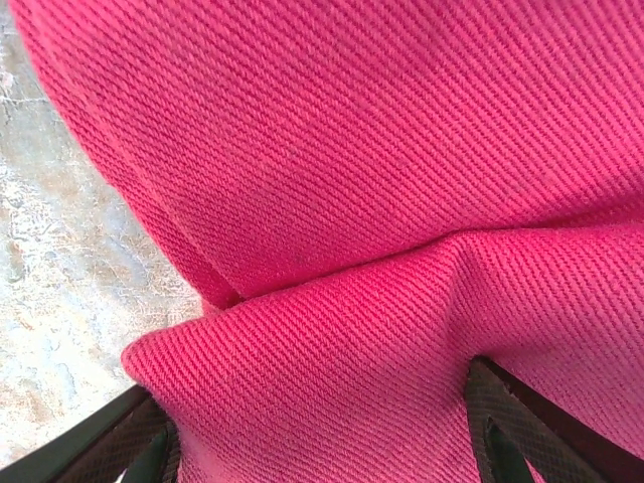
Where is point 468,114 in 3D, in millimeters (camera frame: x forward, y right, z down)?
(75, 28, -25)

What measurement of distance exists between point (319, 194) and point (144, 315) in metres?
0.070

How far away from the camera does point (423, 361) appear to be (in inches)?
3.44

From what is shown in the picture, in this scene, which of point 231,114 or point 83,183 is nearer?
point 231,114

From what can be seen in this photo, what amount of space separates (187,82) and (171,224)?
0.032 metres

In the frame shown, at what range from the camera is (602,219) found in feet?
0.287

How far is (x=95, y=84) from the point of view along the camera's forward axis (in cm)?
6.9

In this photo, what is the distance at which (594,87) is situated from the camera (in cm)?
7.3

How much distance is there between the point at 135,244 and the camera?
0.103 meters

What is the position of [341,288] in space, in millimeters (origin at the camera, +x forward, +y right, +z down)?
(86, 5, 9)

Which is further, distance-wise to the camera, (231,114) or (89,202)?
(89,202)

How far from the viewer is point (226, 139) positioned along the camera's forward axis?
7.4 centimetres

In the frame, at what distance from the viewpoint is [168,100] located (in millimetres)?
71

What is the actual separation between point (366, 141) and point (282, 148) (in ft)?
0.054

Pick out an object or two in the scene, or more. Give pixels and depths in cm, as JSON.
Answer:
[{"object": "pants", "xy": [332, 201], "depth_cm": 8.1}]

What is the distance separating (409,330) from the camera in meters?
0.084

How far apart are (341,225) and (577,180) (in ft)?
0.162
